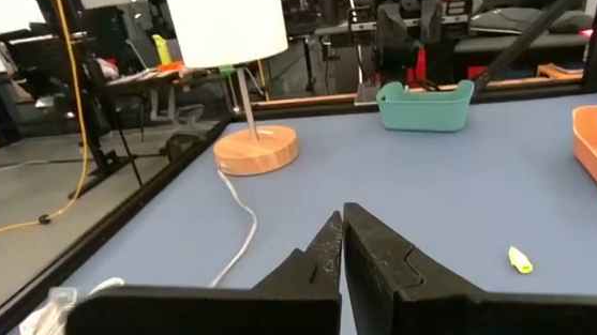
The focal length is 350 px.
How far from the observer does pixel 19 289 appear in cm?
35.0

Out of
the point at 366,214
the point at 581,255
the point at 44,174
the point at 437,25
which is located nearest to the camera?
the point at 366,214

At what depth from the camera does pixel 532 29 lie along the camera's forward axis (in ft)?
1.989

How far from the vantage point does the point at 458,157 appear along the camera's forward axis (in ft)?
1.619

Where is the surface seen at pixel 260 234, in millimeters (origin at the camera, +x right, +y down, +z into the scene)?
(-42, 76, 394)

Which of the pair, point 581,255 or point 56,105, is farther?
point 56,105

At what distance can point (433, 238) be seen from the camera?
345 mm

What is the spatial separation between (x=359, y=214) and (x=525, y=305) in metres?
0.064

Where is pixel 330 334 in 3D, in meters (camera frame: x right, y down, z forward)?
(0.003, 0.017, 0.036)

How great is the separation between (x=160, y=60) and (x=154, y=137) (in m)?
1.094

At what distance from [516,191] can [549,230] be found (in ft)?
0.254

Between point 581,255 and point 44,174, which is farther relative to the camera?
point 44,174

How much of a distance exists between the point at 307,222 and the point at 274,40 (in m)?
0.260

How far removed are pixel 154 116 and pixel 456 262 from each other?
3395 millimetres

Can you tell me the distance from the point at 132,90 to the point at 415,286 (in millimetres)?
2544

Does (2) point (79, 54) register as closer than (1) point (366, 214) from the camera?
No

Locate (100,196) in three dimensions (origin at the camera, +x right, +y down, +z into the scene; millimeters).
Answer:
(-1556, 227, 2726)

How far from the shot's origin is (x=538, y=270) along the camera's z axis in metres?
0.288

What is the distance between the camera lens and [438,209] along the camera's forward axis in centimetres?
38.7

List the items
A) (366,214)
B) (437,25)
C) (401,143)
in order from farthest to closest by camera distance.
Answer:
(401,143) > (437,25) > (366,214)

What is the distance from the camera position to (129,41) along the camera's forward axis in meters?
2.946

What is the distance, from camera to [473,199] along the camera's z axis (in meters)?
0.395

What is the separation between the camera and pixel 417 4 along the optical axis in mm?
516
